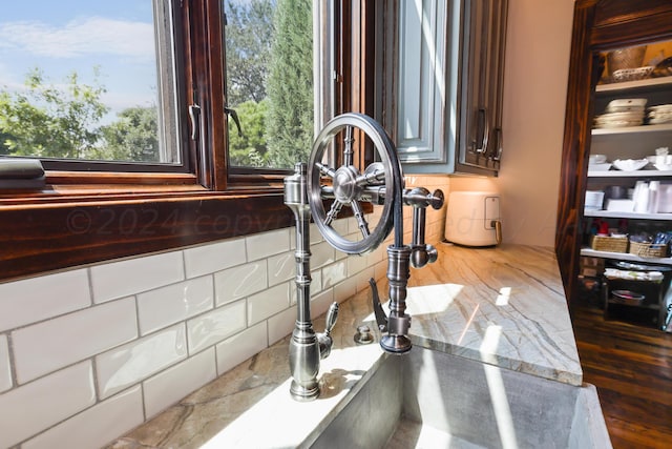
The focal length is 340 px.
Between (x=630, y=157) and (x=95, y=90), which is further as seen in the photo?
(x=630, y=157)

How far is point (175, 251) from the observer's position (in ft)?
1.84

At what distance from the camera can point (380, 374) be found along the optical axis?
76 cm

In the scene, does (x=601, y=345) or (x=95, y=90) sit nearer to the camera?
(x=95, y=90)

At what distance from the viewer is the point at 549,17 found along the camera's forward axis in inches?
75.9

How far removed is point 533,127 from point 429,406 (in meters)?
1.83

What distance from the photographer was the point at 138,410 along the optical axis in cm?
52

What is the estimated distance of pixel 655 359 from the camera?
188 centimetres

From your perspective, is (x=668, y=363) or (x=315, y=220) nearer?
(x=315, y=220)

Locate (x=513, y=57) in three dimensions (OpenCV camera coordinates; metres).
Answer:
(1.06, -0.99, 2.03)

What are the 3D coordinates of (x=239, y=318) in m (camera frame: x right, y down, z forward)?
(-0.19, 0.19, 0.69)

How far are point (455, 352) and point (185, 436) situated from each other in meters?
0.57

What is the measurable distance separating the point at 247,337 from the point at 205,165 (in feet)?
1.16

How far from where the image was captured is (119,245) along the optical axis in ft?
1.54

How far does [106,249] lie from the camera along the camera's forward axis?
0.46 m

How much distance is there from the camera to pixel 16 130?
46 cm

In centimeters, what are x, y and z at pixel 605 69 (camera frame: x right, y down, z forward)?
(182, -105, 232)

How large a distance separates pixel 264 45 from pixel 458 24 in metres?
0.66

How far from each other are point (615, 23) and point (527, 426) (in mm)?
2095

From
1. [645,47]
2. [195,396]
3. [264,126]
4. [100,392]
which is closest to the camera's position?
[100,392]

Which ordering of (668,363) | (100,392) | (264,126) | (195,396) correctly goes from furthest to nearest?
(668,363), (264,126), (195,396), (100,392)

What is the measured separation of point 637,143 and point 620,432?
2.06 metres

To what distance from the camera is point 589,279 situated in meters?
2.61
